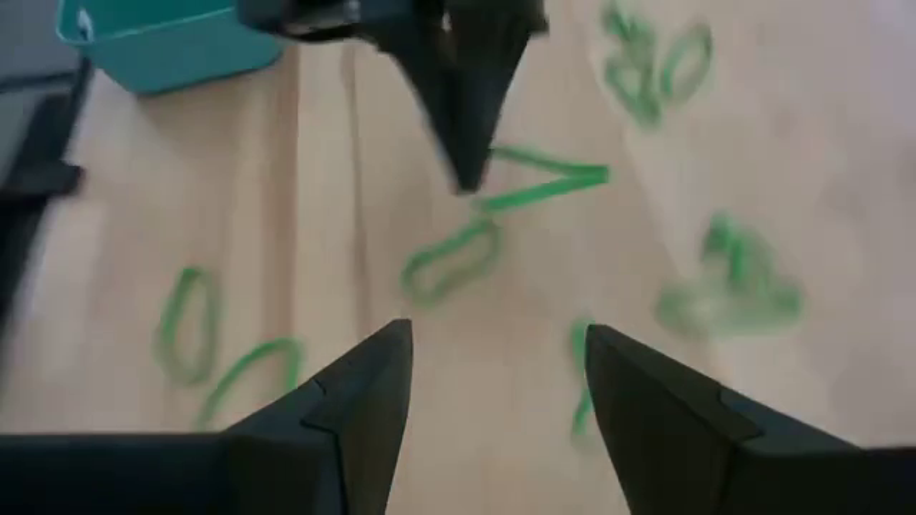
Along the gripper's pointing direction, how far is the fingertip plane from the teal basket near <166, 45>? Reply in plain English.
Roughly 28.1 cm.

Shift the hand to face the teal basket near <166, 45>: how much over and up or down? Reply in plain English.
23.0 cm to the left and 8.6 cm up to line up with the teal basket near <166, 45>.

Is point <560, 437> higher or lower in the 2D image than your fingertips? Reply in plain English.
In the 2D image, point <560, 437> appears lower than the fingertips.

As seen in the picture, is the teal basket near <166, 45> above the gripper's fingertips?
Yes.

